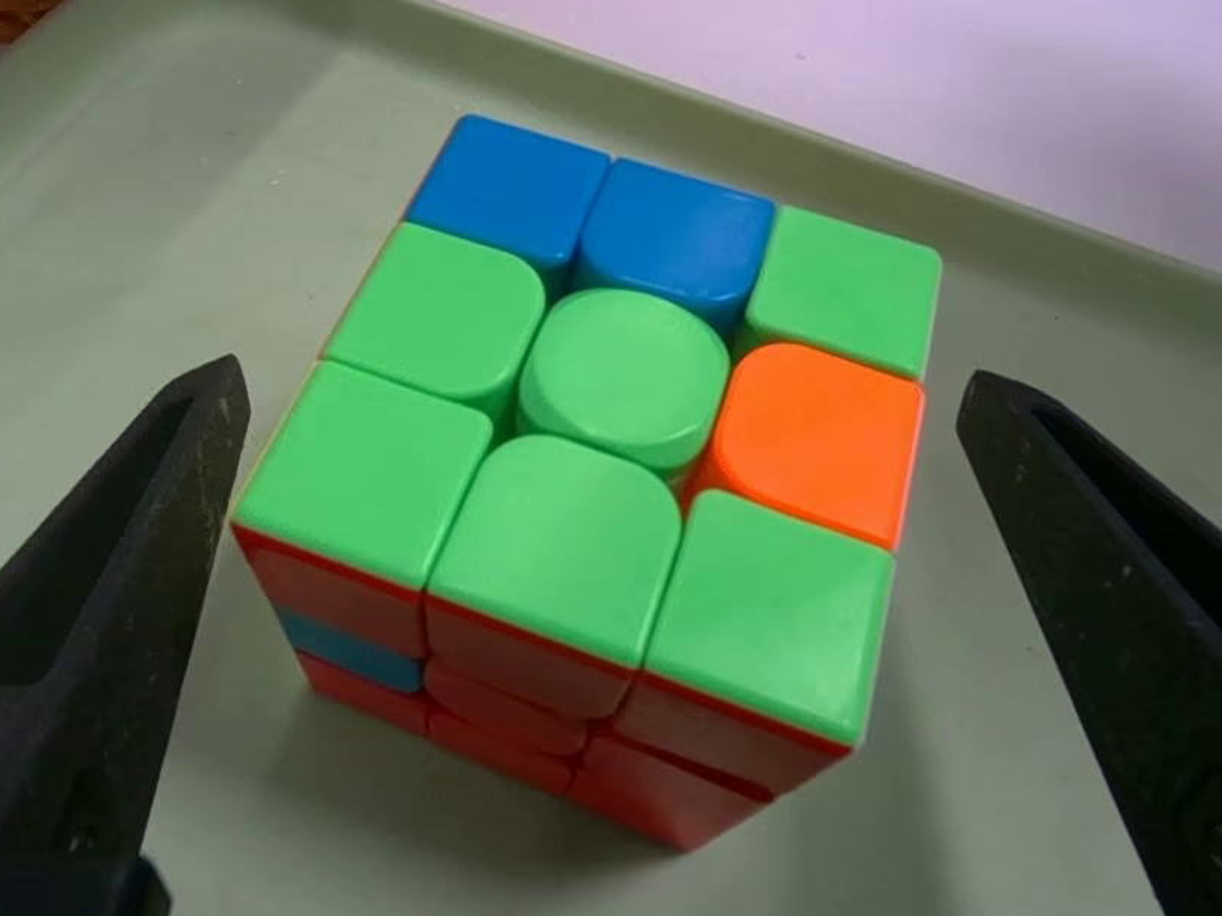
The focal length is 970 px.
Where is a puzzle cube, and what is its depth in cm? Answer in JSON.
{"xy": [566, 516], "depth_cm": 8.2}
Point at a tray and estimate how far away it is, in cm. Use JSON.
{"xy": [121, 221], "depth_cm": 17.3}
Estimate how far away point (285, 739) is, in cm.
12.7
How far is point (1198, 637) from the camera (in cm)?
7.8
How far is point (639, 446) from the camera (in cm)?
8.7
